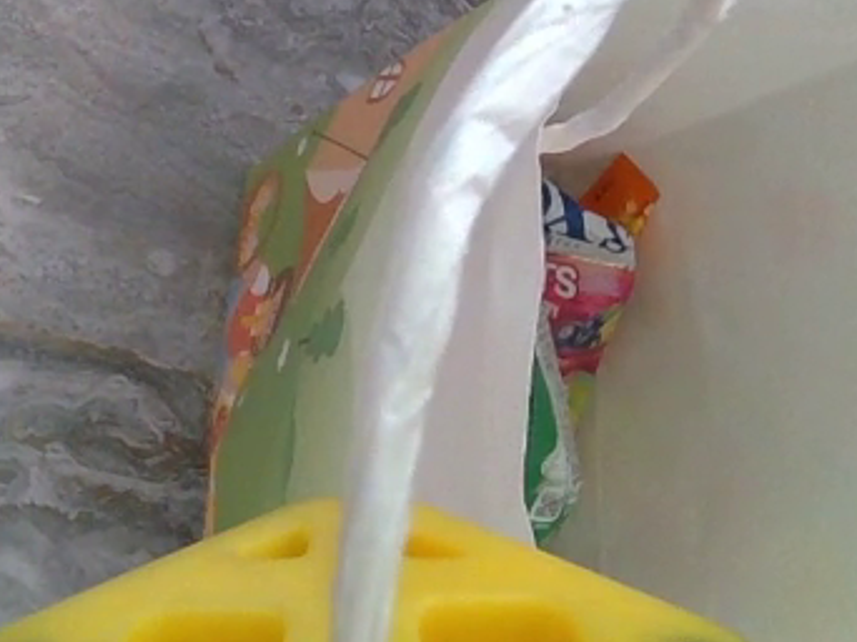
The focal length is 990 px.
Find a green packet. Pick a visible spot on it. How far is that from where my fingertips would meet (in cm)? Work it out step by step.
Where the fingertips would meet: at (344, 547), depth ≈ 9.3 cm
Green packet: at (550, 445), depth ≈ 25.9 cm
Ahead = object depth - fingertip depth = 25.9 - 9.3 = 16.6 cm
Right of the fingertips ≈ 5.7 cm
Down from the fingertips ≈ 3.6 cm
Total distance = sqrt(ahead^2 + right^2 + down^2) = sqrt(16.6^2 + 5.7^2 + 3.6^2) = 17.9 cm
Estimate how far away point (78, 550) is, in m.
0.34
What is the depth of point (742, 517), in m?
0.29
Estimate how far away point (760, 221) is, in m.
0.30
